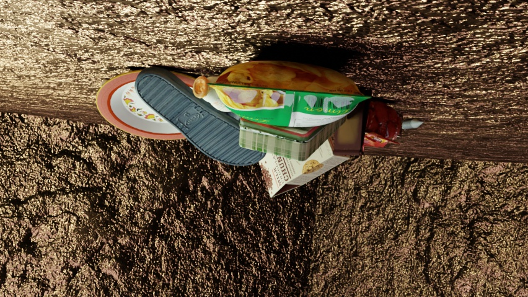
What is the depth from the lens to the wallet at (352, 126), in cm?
99.1
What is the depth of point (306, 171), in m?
1.24
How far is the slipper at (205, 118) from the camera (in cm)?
101.7
